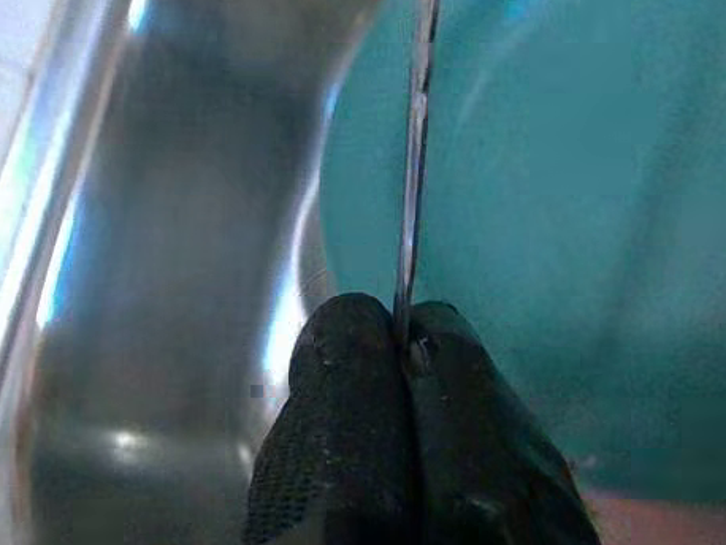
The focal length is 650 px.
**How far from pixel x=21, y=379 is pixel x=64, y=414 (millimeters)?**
Measured in 3D, the distance from pixel x=64, y=414 to pixel x=21, y=379 is 29mm.

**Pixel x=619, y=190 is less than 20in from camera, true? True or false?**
true

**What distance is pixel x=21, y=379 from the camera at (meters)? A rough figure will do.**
The estimated depth of pixel x=21, y=379 from the camera is 0.31m.

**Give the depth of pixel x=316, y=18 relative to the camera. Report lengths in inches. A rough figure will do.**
The range from the camera to pixel x=316, y=18 is 14in.

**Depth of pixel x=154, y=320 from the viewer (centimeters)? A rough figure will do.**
Seen from the camera, pixel x=154, y=320 lies at a depth of 34cm.

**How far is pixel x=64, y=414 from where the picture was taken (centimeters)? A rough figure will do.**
The estimated depth of pixel x=64, y=414 from the camera is 30cm.

